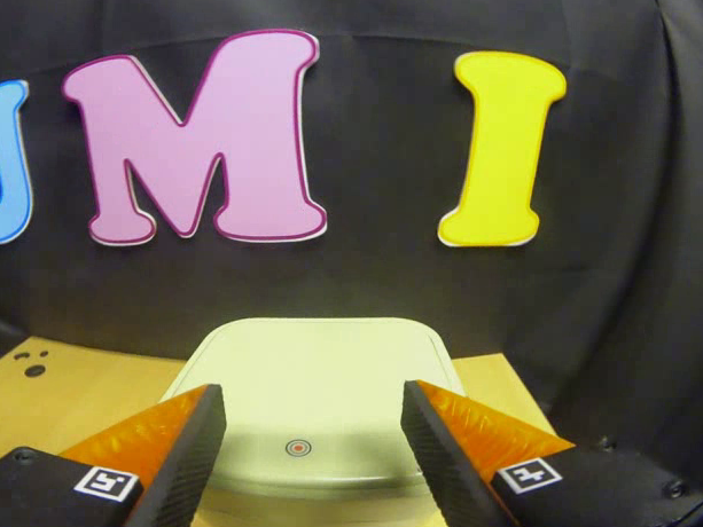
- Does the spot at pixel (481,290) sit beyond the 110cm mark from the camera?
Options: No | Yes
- No
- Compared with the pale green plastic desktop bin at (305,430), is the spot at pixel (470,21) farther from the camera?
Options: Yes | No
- Yes
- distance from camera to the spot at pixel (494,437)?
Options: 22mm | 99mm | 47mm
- 99mm
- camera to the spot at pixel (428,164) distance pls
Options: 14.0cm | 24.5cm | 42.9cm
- 42.9cm
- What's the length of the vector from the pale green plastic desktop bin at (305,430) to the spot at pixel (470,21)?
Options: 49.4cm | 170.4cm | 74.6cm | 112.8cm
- 49.4cm
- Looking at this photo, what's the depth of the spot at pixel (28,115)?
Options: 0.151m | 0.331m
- 0.331m
